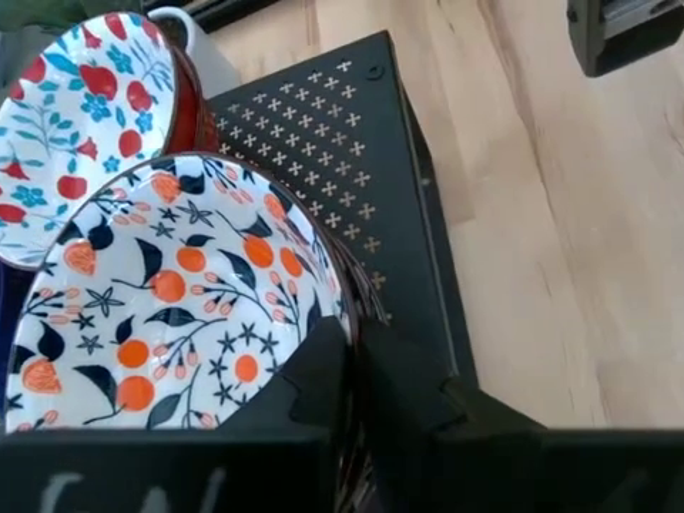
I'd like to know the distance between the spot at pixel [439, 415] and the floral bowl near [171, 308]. 126 millimeters
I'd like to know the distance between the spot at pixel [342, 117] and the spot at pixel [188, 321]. 118 millimeters
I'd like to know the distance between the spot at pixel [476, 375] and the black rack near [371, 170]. 162 millimeters
